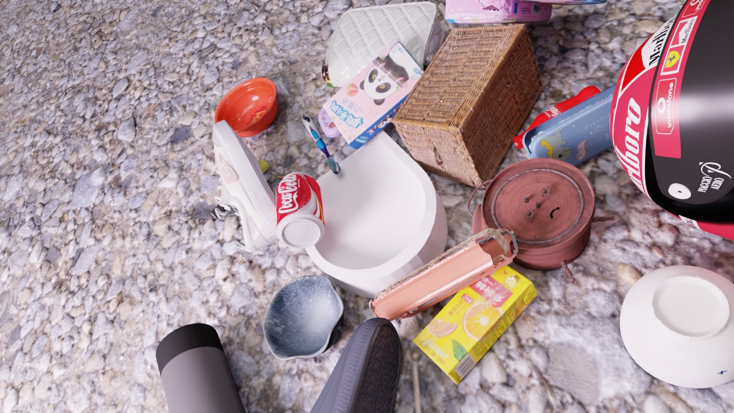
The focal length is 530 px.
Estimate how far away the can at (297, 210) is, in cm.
72.2
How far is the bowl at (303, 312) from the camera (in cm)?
65.6
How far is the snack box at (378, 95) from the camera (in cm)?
79.4
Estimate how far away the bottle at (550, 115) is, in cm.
67.9
